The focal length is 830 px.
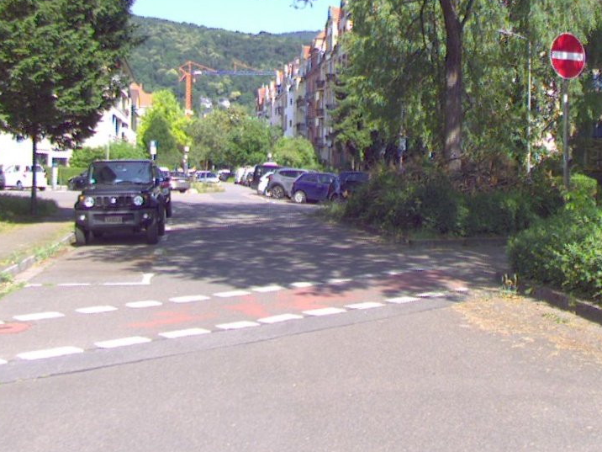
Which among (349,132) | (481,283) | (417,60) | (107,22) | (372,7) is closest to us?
(481,283)

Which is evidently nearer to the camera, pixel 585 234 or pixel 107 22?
pixel 585 234

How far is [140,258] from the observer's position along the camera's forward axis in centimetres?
1364

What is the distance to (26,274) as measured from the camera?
1181 centimetres

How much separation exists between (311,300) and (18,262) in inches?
203

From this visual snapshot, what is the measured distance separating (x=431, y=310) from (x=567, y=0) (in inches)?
1332

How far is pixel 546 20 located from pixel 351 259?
92.4 feet

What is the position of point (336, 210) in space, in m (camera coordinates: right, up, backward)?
(1.02, 0.45, -23.73)

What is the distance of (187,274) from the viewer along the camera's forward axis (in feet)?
37.9

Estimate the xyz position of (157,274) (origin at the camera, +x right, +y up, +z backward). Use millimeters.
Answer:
(-1972, -643, -11493)

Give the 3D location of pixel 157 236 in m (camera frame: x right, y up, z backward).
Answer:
(-3.01, -0.20, -17.49)

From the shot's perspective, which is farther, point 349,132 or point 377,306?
point 349,132

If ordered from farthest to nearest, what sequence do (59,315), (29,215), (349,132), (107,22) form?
(349,132)
(29,215)
(107,22)
(59,315)

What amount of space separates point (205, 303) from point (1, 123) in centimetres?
1225

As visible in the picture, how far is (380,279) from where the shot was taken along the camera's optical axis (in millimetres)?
11097

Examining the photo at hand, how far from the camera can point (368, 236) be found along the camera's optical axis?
1703 centimetres

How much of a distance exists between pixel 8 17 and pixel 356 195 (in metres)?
9.21

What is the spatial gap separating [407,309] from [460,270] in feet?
10.8

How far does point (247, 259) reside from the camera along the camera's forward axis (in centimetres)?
1346

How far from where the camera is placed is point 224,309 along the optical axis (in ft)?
29.1

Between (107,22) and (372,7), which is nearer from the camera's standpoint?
(107,22)

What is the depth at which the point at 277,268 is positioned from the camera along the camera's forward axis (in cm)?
1228

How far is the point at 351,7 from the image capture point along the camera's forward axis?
42.0 m
